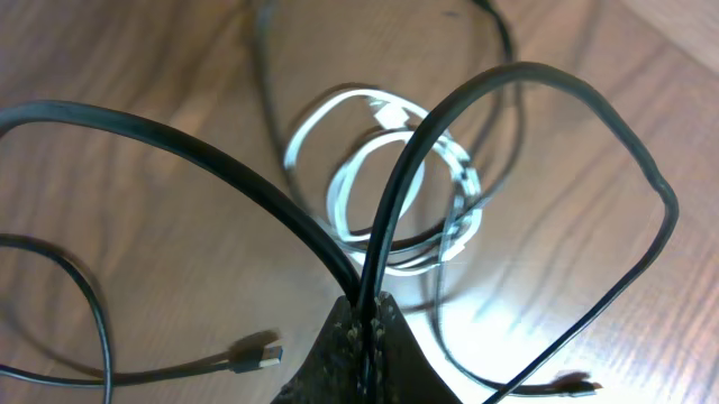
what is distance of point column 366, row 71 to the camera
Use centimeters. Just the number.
24

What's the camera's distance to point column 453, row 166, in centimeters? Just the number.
25

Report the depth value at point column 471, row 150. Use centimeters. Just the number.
25

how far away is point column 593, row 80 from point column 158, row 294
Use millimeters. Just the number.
331

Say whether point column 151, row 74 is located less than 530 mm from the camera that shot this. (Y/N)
Y.

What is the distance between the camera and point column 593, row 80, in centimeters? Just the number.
26

